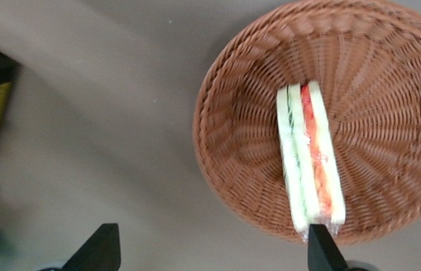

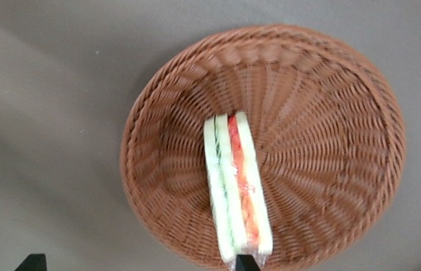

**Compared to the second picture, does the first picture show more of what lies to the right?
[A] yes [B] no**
B

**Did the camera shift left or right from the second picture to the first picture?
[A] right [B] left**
B

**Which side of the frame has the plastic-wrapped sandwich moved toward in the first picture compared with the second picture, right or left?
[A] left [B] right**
B

